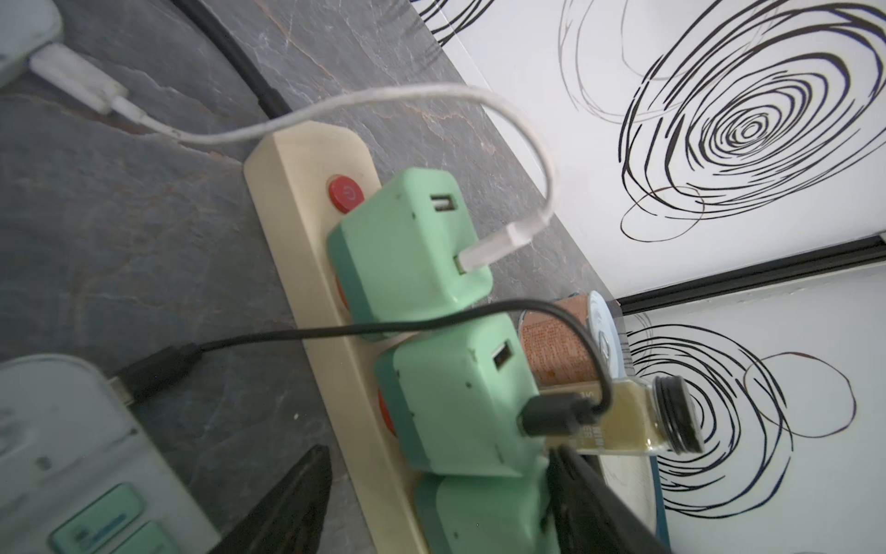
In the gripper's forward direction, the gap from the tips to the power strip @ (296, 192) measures 0.049 meters.
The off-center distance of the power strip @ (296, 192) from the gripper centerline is 0.051 meters left.
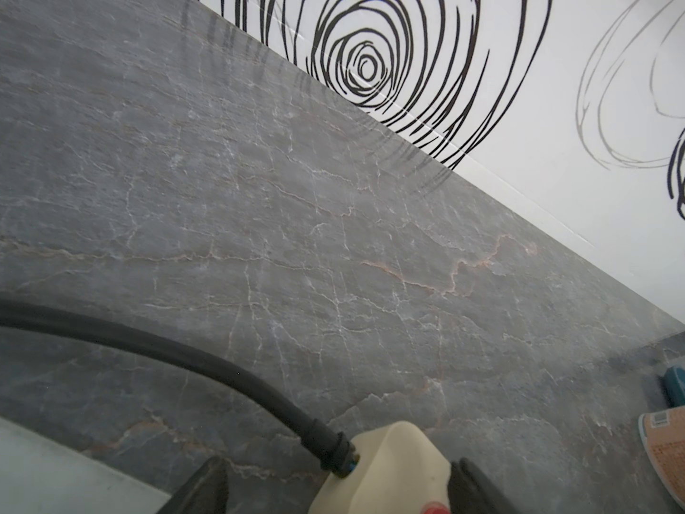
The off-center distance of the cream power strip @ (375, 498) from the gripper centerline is 0.011 meters right.
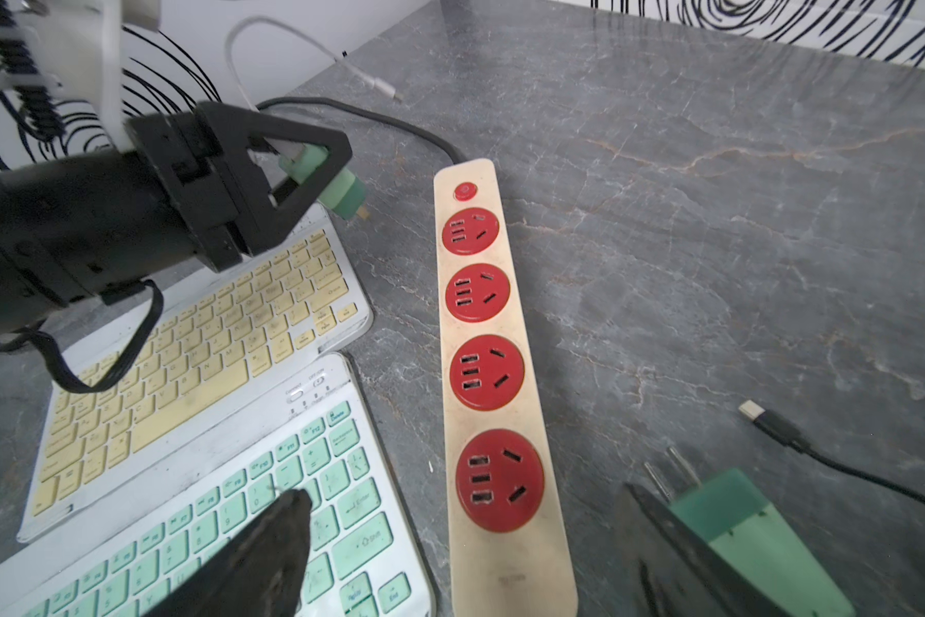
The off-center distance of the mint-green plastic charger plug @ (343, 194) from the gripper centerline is 0.087 meters left.
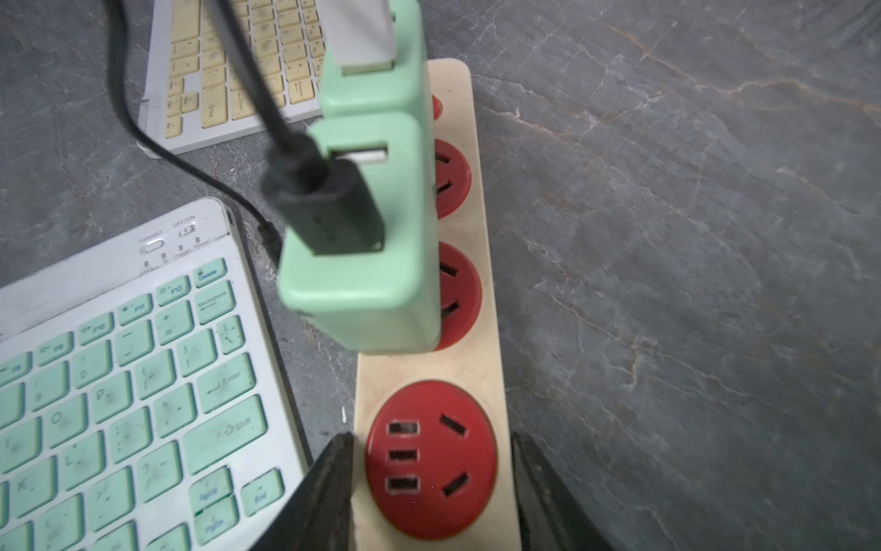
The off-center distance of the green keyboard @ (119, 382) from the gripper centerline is 0.126 meters left.
